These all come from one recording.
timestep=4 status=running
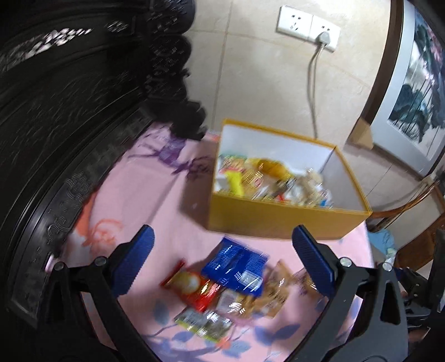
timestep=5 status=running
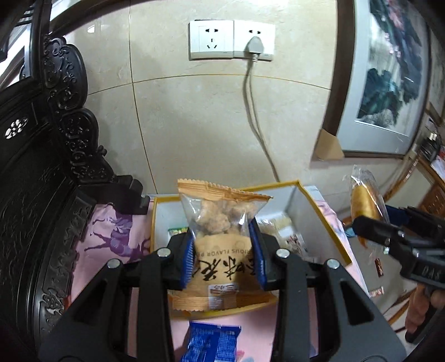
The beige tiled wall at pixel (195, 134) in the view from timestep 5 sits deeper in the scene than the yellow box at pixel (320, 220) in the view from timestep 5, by 95 mm.
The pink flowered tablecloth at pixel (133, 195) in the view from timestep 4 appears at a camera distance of 344 mm.
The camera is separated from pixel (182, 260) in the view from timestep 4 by 265 mm.
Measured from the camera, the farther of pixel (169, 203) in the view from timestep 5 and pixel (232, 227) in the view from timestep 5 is pixel (169, 203) in the view from timestep 5.
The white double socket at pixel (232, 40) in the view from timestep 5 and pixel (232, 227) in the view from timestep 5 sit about 338 mm from each other.
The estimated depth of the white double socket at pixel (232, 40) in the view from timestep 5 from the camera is 258 mm.
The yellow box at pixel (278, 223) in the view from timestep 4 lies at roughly 271 mm from the camera.
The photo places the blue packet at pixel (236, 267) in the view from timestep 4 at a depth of 222 mm.
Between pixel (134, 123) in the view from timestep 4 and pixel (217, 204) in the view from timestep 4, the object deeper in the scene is pixel (134, 123) in the view from timestep 4.
